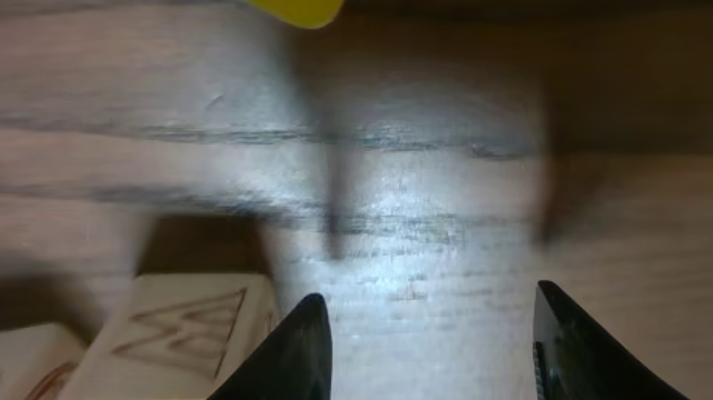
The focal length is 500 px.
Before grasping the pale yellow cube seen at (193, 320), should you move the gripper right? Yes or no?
No.

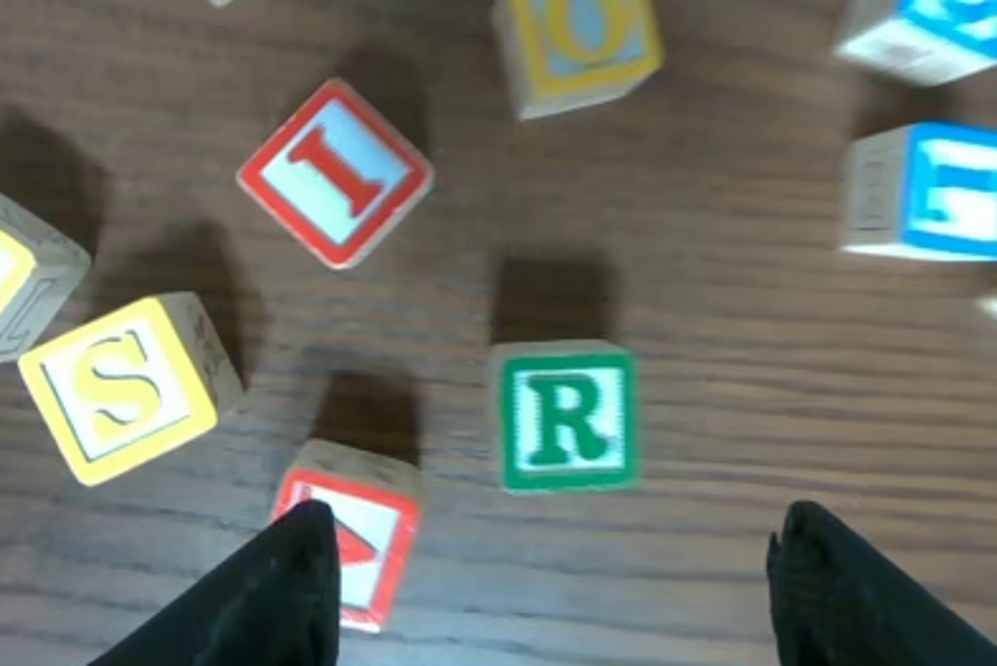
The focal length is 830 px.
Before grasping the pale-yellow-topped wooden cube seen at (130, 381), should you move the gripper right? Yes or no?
No.

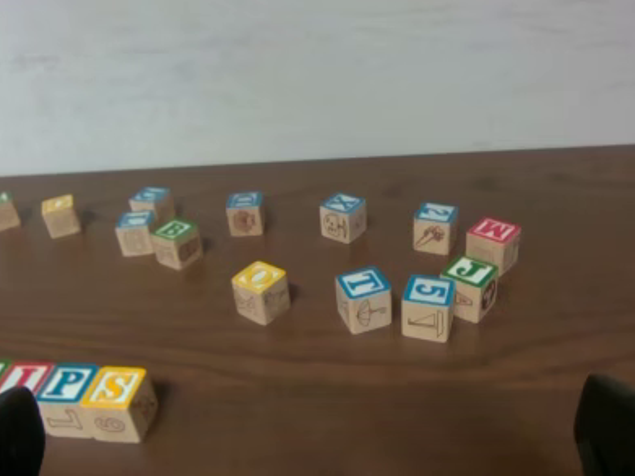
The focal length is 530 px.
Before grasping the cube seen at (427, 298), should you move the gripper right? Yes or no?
Yes.

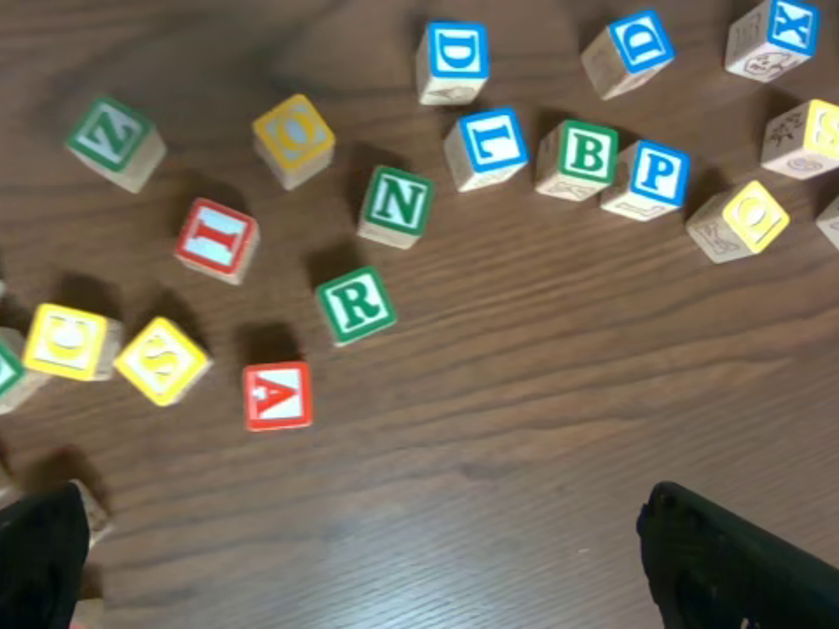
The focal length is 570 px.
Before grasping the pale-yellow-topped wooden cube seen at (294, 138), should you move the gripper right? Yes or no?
No.

